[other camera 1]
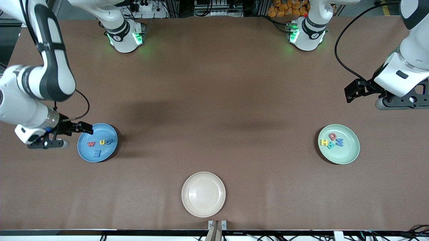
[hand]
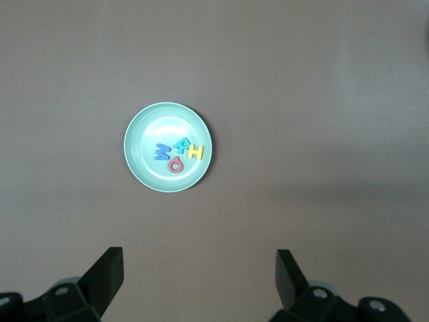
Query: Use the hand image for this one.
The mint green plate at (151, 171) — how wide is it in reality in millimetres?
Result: 200 mm.
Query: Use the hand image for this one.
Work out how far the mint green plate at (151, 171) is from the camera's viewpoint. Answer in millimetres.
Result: 606 mm.
